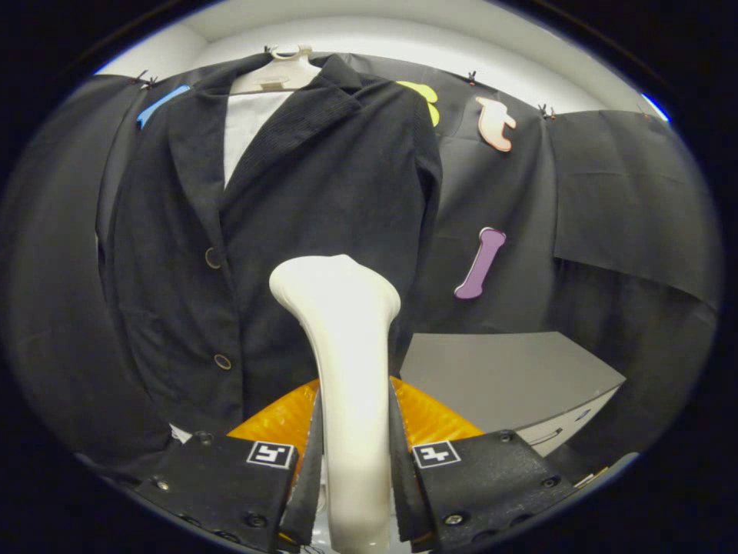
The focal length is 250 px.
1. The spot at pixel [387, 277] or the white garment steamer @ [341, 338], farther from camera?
spot at pixel [387, 277]
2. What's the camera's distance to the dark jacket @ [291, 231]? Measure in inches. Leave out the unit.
8.6
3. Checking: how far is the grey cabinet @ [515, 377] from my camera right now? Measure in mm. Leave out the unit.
350
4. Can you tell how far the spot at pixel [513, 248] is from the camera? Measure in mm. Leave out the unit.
826
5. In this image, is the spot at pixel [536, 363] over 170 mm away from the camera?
yes
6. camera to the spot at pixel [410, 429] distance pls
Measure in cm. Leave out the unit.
8.2
